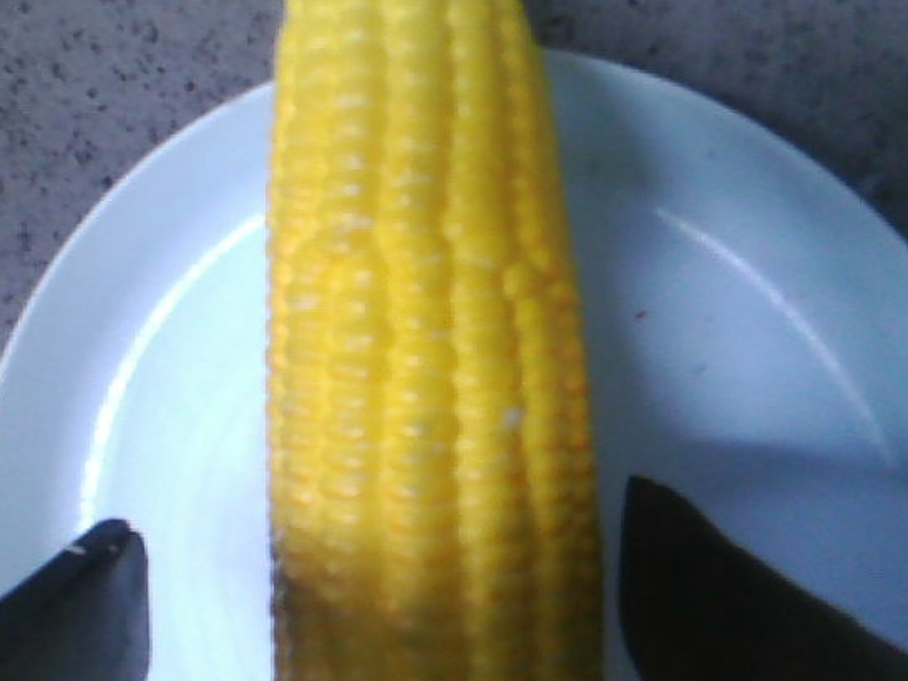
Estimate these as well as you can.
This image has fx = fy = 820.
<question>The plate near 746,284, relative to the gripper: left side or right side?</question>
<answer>Right.</answer>
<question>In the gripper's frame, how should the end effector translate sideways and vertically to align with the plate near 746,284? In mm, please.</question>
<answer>Right by 54 mm, then up by 36 mm.</answer>
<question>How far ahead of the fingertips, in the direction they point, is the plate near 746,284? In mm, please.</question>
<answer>25 mm.</answer>
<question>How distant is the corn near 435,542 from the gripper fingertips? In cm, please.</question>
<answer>2.1 cm.</answer>
